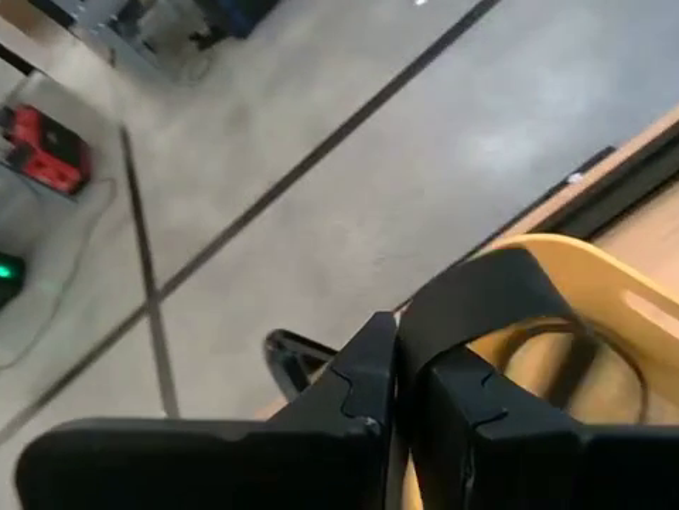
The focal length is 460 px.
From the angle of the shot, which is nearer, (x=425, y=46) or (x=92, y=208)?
(x=425, y=46)

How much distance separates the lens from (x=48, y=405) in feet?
6.482

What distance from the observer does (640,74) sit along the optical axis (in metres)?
1.163

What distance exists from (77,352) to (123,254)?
0.473m

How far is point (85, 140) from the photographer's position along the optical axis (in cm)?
297.3

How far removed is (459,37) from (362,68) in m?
0.387

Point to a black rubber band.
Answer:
[487,289]

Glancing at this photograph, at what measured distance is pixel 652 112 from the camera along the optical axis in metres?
1.102

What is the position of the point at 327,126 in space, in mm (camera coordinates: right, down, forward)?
(-45, -488, 1752)

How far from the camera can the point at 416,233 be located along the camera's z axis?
1.325m

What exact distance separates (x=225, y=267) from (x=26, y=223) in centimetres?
186.3

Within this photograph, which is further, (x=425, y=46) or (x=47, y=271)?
(x=47, y=271)

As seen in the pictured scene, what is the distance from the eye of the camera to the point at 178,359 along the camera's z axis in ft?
5.401

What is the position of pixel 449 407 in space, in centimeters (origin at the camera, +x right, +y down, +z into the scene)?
(1.6, 2.2, 6.6)

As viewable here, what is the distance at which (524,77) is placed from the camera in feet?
4.459

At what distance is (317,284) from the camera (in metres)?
1.448

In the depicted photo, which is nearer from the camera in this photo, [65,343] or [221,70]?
[65,343]

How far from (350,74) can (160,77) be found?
1.507m
